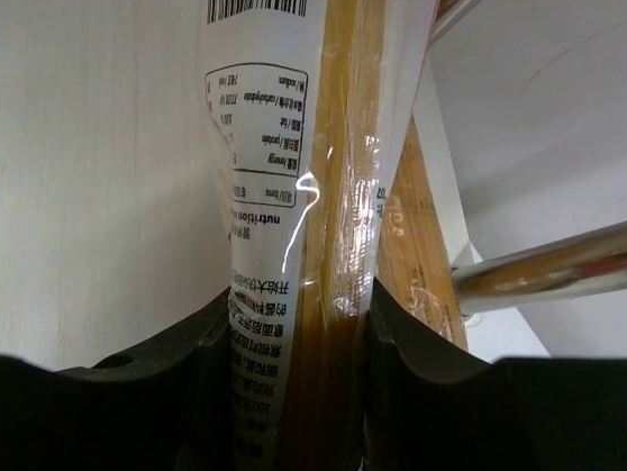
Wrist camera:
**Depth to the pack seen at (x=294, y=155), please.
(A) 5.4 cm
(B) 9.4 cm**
B

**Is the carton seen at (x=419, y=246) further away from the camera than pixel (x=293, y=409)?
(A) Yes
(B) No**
A

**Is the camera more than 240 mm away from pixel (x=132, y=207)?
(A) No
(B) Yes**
A

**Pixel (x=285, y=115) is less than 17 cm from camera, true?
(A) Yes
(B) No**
A

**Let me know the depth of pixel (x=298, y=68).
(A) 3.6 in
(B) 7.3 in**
A

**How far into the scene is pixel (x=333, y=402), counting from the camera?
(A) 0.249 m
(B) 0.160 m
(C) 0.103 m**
C

